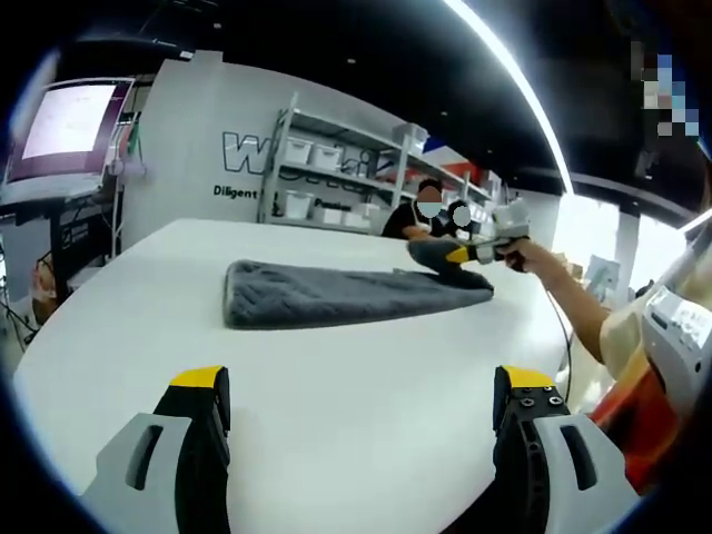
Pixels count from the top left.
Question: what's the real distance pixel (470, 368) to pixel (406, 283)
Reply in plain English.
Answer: Roughly 8.7 inches.

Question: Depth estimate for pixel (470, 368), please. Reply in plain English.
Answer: Somewhere near 7.8 inches.

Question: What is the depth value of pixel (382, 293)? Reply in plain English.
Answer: Pixel (382, 293) sits about 12.7 inches away.

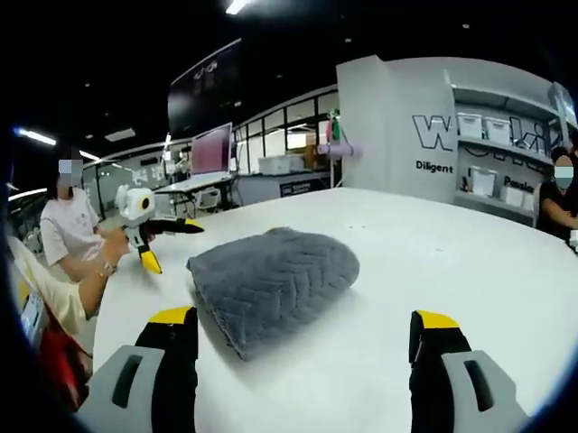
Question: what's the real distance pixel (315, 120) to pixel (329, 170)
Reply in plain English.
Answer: Roughly 66.7 inches.

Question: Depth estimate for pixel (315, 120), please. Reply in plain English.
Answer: Somewhere near 144.1 inches.

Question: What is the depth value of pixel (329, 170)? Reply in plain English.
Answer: Pixel (329, 170) sits about 108.6 inches away.

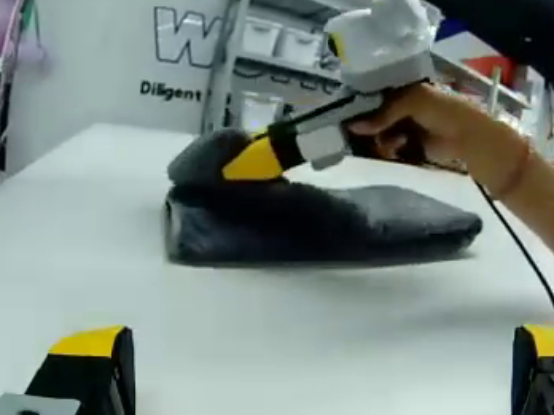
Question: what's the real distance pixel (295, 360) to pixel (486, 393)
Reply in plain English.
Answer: Roughly 4.2 inches.

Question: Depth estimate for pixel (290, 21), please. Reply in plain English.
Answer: Somewhere near 106.7 inches.

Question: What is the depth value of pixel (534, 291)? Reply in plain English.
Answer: Pixel (534, 291) sits about 10.4 inches away.

